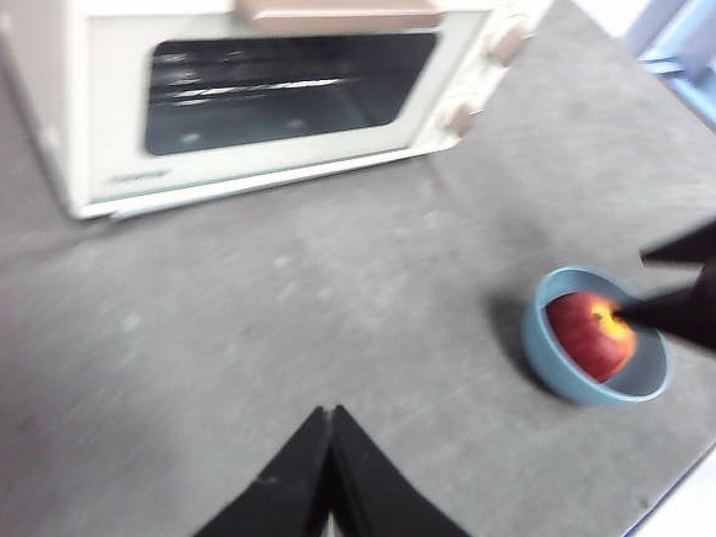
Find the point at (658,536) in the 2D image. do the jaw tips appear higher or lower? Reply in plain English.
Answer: The jaw tips are higher in the 2D image.
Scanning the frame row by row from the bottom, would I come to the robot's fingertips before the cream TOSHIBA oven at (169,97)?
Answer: Yes.
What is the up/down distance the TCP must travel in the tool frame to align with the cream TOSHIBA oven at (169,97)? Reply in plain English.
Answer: 0.059 m up in the tool frame.
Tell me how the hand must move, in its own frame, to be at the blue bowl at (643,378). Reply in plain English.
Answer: The TCP reaches the blue bowl at (643,378) after a tool-frame translation of 0.248 m to the right, 0.155 m down and 0.289 m forward.
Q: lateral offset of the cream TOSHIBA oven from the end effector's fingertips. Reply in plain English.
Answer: 0.098 m to the left to line up with the cream TOSHIBA oven.
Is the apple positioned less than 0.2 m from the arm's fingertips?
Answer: no
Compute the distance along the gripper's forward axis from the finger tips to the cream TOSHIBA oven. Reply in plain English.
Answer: Roughly 0.249 m.
